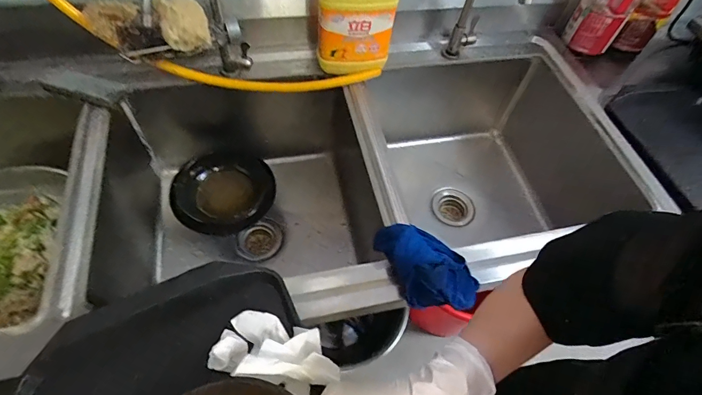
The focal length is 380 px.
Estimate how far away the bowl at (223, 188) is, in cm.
88.3
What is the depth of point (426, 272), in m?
0.570
